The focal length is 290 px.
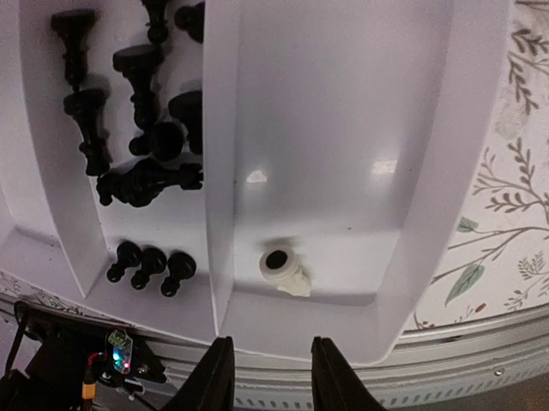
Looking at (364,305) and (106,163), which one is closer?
(106,163)

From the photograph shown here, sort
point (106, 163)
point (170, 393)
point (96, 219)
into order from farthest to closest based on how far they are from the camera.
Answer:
1. point (170, 393)
2. point (96, 219)
3. point (106, 163)

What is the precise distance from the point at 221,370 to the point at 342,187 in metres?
0.082

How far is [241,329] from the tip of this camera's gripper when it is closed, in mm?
47

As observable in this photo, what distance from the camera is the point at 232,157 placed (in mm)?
116

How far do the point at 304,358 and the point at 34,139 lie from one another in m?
0.156

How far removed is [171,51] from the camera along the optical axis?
0.321ft

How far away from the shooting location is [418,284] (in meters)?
0.097

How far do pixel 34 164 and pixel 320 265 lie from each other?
17.4cm

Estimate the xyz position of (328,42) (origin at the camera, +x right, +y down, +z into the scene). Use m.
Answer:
(0.020, -0.056, 0.091)

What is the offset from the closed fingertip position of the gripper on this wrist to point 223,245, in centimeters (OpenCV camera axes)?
(-2.1, -3.3, 2.7)

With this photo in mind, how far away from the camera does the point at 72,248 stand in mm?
125

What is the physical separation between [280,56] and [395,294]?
0.110 m

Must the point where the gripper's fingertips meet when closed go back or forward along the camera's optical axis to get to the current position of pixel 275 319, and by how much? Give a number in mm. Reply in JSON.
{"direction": "forward", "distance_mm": 50}

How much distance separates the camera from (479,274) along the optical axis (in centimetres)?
13.1

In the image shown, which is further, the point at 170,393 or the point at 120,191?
the point at 170,393

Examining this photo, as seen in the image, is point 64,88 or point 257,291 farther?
point 257,291

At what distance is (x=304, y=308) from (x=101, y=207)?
0.123 metres

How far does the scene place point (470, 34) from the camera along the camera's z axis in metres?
0.069

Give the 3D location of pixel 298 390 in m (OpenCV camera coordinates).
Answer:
(0.022, 0.159, 0.210)

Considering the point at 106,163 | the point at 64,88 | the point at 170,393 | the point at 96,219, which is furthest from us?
the point at 170,393

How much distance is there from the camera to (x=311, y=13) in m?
0.087

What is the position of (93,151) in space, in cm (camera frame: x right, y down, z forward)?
(-8.0, -2.3, 11.4)

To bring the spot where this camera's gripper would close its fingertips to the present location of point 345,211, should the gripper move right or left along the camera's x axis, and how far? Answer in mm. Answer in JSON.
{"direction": "right", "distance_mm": 31}

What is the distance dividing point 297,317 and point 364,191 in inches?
2.97

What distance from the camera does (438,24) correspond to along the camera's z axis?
0.080m

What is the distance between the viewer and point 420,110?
0.098m
